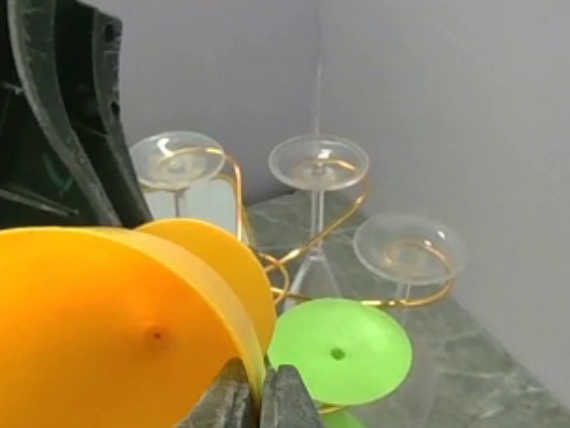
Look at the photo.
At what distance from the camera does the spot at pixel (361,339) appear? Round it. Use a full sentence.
In this image, the depth of the spot at pixel (361,339) is roughly 39 cm.
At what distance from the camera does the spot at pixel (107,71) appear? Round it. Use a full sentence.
In this image, the depth of the spot at pixel (107,71) is roughly 31 cm.
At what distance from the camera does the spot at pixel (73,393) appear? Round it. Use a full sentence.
In this image, the depth of the spot at pixel (73,393) is roughly 18 cm.
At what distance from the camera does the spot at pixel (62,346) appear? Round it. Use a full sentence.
In this image, the depth of the spot at pixel (62,346) is roughly 18 cm.
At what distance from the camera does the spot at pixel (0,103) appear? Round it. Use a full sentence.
In this image, the depth of the spot at pixel (0,103) is roughly 28 cm.
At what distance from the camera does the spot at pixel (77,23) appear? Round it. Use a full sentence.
In this image, the depth of the spot at pixel (77,23) is roughly 30 cm.
